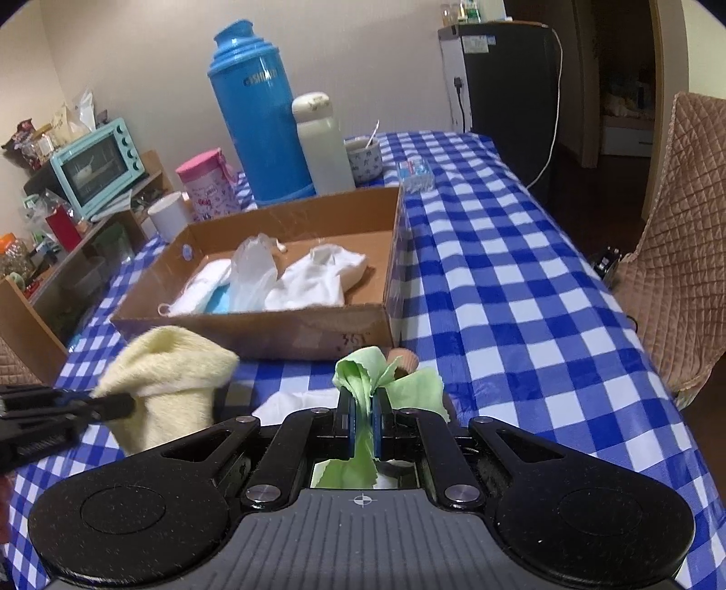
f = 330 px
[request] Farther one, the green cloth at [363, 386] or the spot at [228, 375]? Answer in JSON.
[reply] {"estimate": "spot at [228, 375]"}
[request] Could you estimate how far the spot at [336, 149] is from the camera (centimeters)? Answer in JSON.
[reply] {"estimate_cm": 48.4}
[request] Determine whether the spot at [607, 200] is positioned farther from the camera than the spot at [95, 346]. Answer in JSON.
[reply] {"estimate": true}
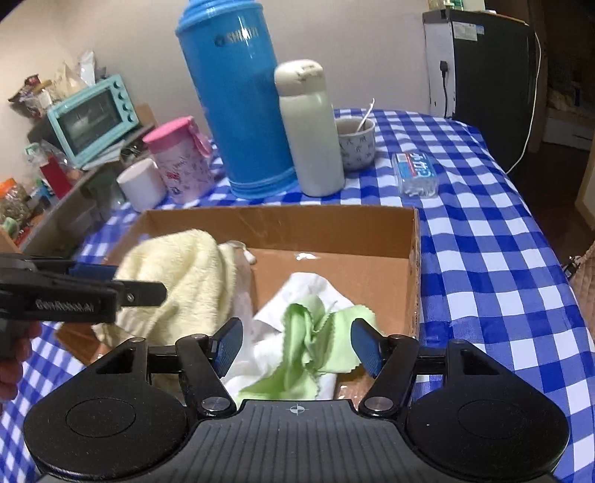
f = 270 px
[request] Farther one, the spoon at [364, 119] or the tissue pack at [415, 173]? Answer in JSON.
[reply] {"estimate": "spoon"}
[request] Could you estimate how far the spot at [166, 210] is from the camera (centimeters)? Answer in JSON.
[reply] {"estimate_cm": 32.8}
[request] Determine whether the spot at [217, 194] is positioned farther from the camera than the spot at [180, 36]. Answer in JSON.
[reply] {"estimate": true}
